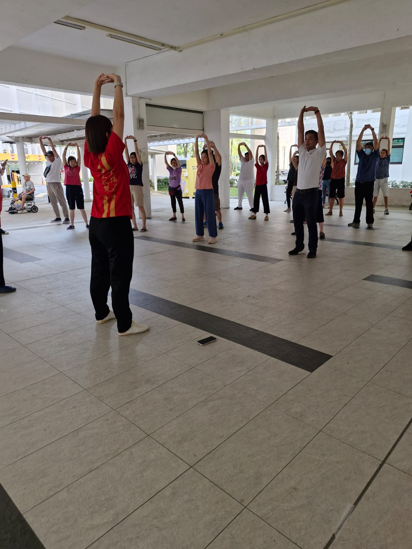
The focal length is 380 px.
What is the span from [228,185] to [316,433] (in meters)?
11.4

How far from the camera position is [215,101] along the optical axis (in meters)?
11.9

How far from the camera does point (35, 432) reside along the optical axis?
1.95m

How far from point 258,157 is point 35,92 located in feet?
24.7

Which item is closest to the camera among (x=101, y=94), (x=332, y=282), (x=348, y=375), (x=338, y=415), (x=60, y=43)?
(x=338, y=415)

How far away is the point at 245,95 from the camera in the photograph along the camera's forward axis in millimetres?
11266

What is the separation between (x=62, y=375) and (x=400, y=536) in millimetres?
2013

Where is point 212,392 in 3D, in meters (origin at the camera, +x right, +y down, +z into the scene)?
(0.04, 0.71, 2.27)

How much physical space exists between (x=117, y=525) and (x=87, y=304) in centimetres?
260

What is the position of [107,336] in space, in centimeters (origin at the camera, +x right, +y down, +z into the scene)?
(-80, 50, 308)

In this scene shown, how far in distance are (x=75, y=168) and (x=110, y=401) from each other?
23.0ft

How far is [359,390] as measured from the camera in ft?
7.43

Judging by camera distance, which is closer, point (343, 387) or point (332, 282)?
point (343, 387)

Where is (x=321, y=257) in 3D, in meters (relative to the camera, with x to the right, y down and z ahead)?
(1.70, -0.26, 5.59)

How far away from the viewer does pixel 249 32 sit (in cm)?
680

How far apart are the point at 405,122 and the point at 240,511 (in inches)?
671

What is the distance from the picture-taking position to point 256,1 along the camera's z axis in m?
5.62

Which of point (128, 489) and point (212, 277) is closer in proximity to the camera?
point (128, 489)

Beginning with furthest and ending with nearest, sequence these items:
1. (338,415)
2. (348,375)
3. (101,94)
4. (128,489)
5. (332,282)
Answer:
(101,94), (332,282), (348,375), (338,415), (128,489)

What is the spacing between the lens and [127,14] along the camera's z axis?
600 centimetres

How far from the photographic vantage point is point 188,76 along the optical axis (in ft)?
26.0

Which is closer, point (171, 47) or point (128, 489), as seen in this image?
point (128, 489)

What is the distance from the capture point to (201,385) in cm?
235
